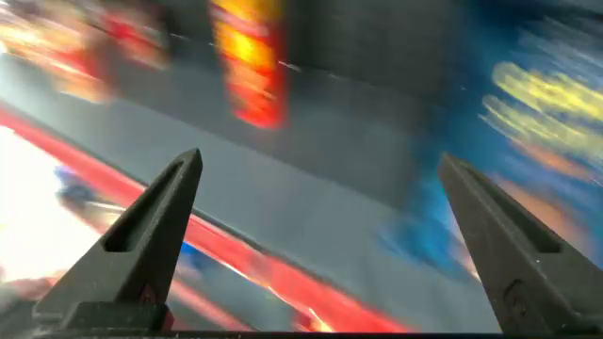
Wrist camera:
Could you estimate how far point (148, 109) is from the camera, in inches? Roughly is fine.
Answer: 20 inches.
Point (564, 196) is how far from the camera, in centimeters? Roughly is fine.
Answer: 25 centimeters.
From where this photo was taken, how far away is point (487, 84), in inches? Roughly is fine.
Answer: 10 inches.
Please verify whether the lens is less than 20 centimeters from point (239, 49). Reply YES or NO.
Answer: NO.
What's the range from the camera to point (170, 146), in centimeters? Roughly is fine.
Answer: 45 centimeters.
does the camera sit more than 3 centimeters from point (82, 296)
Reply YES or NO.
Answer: YES.
